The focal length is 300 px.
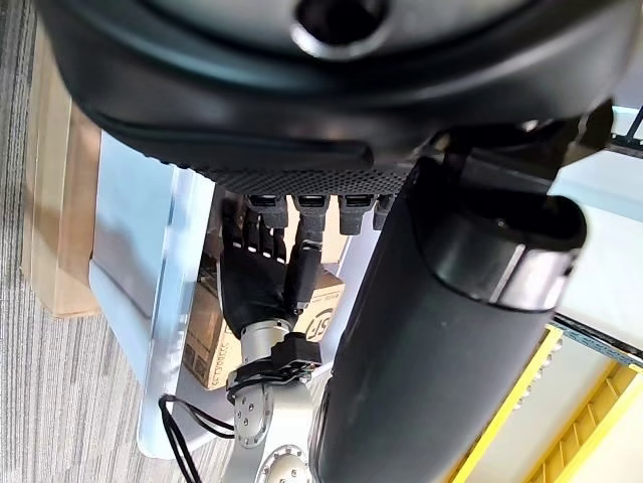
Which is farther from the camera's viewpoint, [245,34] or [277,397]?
[277,397]

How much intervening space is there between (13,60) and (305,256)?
1.851 ft

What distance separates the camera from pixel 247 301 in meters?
0.293

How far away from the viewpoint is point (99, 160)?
16.89 inches

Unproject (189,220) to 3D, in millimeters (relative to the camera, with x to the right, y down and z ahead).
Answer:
(-113, -27, 236)

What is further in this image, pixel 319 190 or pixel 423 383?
pixel 319 190

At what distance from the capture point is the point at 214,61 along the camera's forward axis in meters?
0.040

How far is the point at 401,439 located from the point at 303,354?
7.19 inches

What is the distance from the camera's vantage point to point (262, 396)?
23.7 centimetres

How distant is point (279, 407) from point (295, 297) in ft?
0.326

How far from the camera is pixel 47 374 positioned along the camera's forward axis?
642mm

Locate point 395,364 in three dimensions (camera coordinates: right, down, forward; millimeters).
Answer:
(13, 24, 66)

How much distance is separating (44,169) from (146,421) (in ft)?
1.341

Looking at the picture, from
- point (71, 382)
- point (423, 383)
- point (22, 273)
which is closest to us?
point (423, 383)

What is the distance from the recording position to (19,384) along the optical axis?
2.007ft

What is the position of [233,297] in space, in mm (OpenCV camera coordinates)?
(-99, 40, 296)

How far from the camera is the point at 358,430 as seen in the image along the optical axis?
8.1 cm

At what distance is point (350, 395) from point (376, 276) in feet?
0.112

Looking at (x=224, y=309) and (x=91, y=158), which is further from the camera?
(x=91, y=158)

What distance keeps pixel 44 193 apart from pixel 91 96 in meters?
0.570

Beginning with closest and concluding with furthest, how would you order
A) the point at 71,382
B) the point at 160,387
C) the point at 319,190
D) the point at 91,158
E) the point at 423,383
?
the point at 423,383
the point at 319,190
the point at 160,387
the point at 91,158
the point at 71,382

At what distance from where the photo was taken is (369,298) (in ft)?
0.233

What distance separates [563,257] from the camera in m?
0.048
